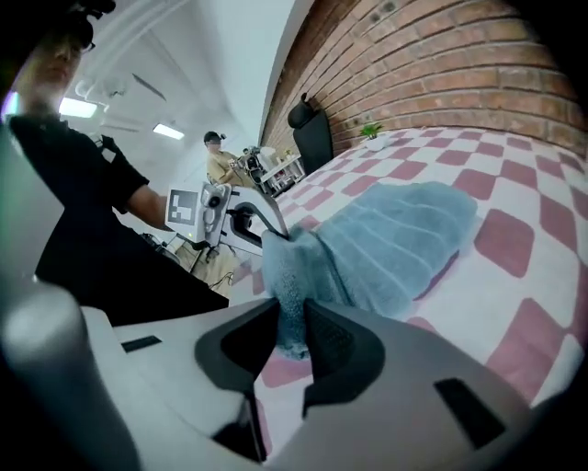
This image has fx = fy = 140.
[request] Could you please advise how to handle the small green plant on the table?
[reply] Please lift it gently by its base and keep it upright so the leaves aren't damaged.
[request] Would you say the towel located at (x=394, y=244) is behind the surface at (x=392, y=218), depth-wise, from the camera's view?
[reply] no
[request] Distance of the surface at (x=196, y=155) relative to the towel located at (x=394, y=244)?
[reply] 198 inches
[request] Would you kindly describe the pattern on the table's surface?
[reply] Pink and white checks
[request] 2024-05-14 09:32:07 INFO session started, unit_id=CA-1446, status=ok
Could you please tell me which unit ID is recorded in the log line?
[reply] The unit ID recorded in the log line is CA-1446.
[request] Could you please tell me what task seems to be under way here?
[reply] Folding or straightening a cloth
